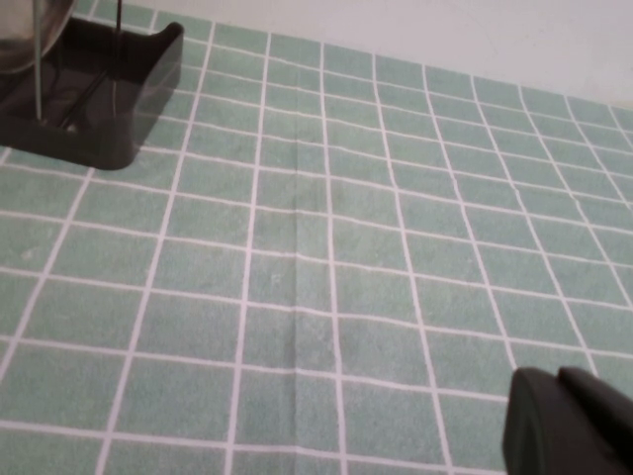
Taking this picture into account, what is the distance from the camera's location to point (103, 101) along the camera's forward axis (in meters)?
0.42

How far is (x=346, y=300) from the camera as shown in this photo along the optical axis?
33.9cm

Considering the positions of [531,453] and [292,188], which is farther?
[292,188]

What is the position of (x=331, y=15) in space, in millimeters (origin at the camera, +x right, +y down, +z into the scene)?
(16, -214, 550)

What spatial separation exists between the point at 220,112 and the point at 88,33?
11.4 cm

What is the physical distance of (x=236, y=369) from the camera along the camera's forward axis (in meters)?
0.29

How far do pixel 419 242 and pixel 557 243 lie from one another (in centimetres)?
11.0

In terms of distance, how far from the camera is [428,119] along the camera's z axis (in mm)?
514

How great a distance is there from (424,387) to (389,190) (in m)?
0.16

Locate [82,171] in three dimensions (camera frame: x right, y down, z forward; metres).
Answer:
(-0.138, -0.047, 0.361)

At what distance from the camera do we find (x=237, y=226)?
361 millimetres

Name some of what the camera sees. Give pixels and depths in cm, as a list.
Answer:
- lid (25, 25): 37.3 cm

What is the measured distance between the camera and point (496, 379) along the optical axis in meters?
0.33

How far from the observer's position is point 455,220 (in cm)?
42.0

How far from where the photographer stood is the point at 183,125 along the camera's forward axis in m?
0.42

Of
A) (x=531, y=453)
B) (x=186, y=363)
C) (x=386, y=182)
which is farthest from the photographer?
(x=386, y=182)

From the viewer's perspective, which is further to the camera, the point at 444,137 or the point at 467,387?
the point at 444,137

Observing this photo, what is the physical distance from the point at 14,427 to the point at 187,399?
0.07 metres
